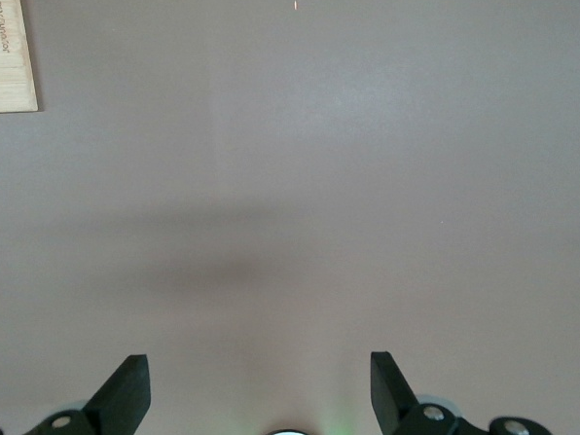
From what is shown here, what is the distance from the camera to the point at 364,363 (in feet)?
2.22

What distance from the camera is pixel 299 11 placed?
571 mm

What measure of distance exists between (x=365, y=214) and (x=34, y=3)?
1.999ft

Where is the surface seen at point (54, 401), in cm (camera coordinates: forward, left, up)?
(69.2, 44.4, -34.6)

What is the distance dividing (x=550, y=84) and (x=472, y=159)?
0.526 ft

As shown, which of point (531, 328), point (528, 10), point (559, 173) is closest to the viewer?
point (528, 10)

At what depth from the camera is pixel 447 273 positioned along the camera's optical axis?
2.119 feet

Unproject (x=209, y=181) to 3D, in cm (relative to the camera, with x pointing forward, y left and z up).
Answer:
(61.8, 13.2, 5.9)

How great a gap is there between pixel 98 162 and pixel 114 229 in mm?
114

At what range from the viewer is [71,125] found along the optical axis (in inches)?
23.68

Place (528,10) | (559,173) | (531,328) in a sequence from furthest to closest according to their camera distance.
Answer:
(531,328) → (559,173) → (528,10)

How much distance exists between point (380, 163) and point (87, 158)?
1.568 ft

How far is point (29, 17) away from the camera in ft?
1.88

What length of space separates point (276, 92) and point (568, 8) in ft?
1.49

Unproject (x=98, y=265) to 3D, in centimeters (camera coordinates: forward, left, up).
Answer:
(64.3, 33.1, -8.2)

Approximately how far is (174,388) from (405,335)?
0.43 m

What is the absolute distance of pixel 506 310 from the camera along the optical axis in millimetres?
658

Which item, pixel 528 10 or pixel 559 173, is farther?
pixel 559 173

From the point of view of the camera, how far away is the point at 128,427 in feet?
0.42

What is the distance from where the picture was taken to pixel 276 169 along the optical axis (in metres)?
0.61

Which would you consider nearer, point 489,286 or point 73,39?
point 73,39

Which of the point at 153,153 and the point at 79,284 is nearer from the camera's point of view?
the point at 153,153

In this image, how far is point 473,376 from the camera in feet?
2.23
